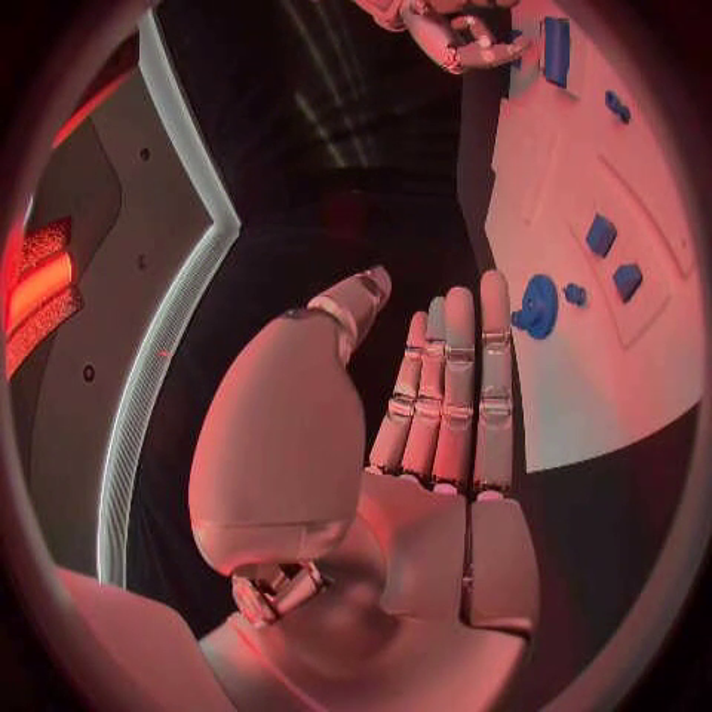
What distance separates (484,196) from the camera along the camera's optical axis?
1.052 feet

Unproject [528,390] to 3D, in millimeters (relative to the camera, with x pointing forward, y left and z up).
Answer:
(201, -221, -36)

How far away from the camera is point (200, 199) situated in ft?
3.60

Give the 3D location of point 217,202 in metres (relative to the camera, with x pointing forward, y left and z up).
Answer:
(1.230, 1.163, 1.022)

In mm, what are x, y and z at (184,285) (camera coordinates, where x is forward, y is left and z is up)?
(1088, 1245, 409)

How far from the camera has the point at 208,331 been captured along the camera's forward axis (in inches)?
40.23

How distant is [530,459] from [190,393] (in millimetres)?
1340

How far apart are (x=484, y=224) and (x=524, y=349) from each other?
254 millimetres

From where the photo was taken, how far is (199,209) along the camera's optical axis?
1.10 m

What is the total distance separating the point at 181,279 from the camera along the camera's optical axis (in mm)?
1066

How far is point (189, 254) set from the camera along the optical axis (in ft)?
3.58

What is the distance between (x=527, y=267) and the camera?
20.0cm

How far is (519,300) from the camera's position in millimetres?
226

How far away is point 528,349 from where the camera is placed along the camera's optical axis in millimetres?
206

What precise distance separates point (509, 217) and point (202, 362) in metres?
1.34
